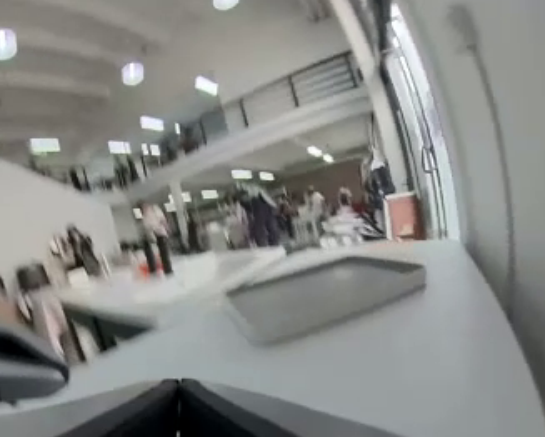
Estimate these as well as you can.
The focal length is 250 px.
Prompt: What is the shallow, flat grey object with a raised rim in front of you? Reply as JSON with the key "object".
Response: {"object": "tray"}

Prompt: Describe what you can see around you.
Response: A pale work surface is in front of my gripper, with a shallow grey tray resting on it. Beyond it is a large, bright indoor space with another white table, blurry clutter and what look like people in the background. A railed upper level runs along one side, and lights hang from the ceiling.

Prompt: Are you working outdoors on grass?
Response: No, I'm indoors.

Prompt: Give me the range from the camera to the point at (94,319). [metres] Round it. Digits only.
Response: 0.6

